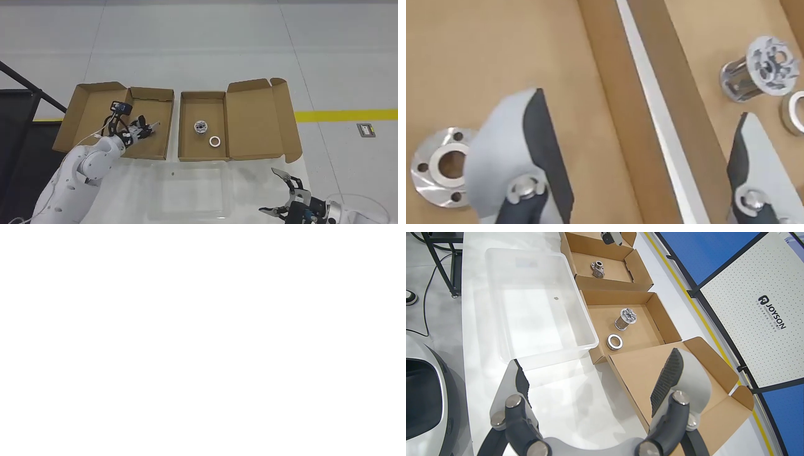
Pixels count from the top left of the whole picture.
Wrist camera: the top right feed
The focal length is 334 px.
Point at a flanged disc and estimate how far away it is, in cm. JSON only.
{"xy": [441, 173], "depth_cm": 23.4}
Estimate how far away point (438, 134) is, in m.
0.23
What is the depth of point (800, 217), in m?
0.09
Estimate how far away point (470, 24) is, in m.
0.26
